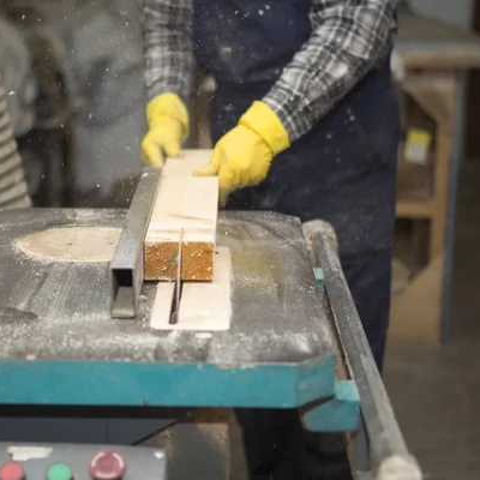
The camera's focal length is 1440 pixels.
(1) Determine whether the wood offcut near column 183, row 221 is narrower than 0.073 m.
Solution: No
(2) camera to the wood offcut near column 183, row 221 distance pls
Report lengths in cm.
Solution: ~212.1 cm
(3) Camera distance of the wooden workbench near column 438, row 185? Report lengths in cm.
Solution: ~382.7 cm
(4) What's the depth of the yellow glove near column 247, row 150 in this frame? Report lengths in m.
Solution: ~2.432 m
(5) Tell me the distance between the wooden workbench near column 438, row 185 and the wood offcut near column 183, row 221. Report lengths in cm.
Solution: ~184.0 cm
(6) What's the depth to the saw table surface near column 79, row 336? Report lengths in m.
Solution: ~1.915 m
